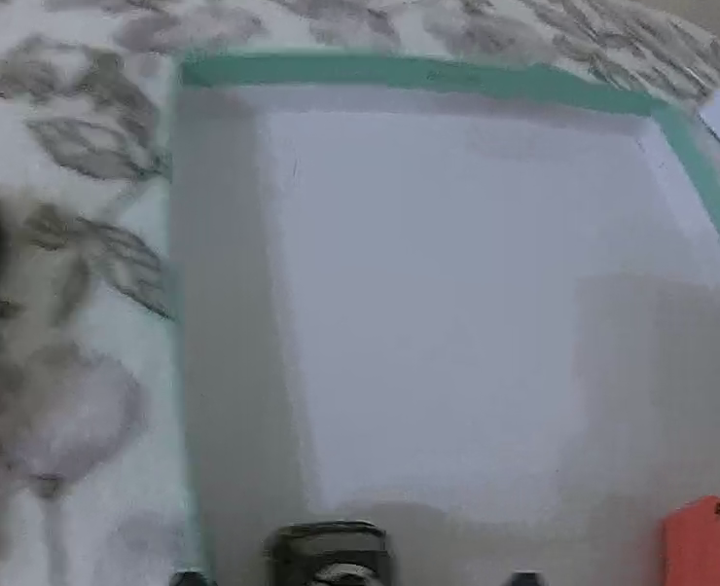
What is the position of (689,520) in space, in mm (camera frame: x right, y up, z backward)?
(113, -71, -170)

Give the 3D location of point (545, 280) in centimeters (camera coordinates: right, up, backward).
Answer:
(7.2, 0.7, -22.6)

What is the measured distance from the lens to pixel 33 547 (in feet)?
0.474

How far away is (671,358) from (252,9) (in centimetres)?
26.1

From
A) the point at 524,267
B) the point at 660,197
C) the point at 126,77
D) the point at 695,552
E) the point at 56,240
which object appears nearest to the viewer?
the point at 695,552

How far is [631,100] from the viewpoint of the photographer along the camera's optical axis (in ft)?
0.893

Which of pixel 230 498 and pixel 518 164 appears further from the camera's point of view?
pixel 518 164

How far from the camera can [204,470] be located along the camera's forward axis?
165mm

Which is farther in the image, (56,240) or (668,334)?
(668,334)

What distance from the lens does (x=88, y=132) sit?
0.747 ft

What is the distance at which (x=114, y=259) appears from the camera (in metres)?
0.199

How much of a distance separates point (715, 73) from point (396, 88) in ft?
0.992

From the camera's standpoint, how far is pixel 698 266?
0.255 meters

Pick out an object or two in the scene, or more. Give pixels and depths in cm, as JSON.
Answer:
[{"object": "desk", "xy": [45, 54], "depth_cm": 25.1}]

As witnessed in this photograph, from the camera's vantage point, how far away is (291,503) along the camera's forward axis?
164 millimetres

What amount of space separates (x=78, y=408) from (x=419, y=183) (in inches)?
5.98

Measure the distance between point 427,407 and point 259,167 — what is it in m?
0.111

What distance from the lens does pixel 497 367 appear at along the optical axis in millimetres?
201
